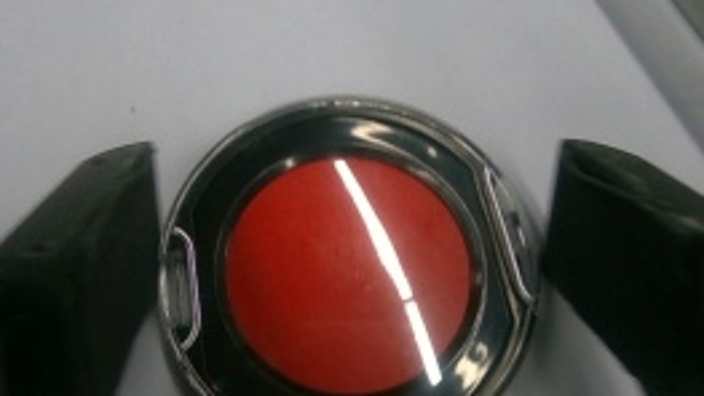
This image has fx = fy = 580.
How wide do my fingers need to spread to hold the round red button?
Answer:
About 4.0 cm
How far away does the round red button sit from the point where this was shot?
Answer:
About 9.7 cm
